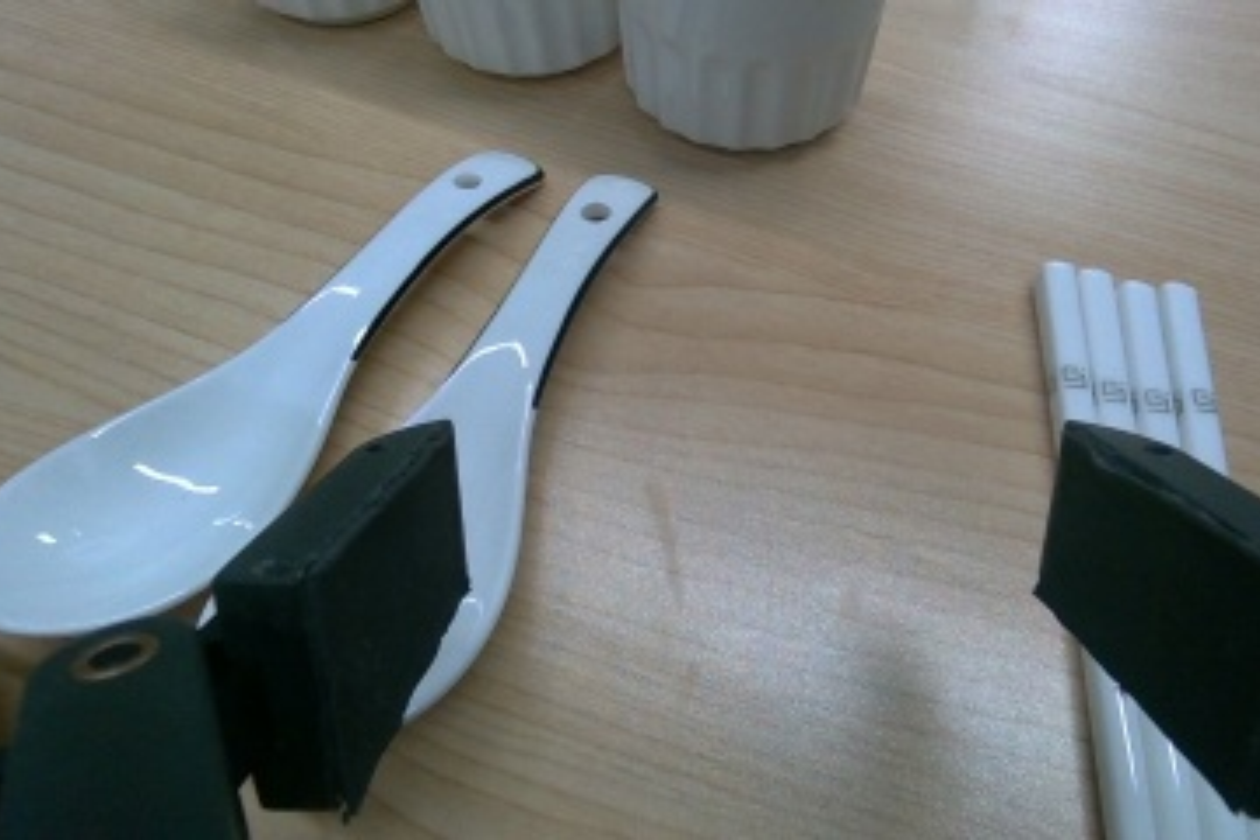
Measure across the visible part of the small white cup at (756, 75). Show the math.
Real size ≈ 5.6 cm
Edge pixels: (628, 75), (862, 75)
Size in the image = 862 - 628 = 234 px
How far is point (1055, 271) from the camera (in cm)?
16.3
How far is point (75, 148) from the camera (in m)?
0.192
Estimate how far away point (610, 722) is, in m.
0.124
